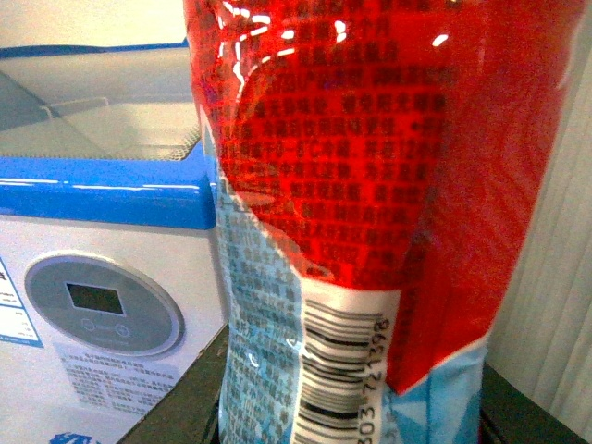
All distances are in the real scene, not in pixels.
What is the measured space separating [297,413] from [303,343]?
11mm

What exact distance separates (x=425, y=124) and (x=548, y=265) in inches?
24.70

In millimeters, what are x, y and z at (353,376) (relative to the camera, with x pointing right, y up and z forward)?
(9, -24, 58)

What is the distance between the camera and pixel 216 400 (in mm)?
65

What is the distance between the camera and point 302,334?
0.06 meters

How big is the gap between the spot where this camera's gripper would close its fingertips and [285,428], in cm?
4.3

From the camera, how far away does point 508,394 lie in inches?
2.66

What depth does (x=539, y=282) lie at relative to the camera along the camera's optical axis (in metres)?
0.58

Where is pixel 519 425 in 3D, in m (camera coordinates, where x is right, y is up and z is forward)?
(0.037, -0.033, 0.061)

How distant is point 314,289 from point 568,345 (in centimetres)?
66.0

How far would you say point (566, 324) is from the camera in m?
0.54

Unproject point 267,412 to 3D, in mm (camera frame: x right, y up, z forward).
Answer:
(-5, -31, 61)

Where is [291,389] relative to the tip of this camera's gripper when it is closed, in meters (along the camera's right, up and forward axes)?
(-0.009, -0.004, -0.040)

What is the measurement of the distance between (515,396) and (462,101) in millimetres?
54

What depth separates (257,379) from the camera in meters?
0.06

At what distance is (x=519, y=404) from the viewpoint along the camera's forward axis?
65 millimetres

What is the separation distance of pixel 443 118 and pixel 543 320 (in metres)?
0.68

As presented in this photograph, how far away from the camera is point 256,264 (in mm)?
64

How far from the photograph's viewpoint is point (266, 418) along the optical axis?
0.06m
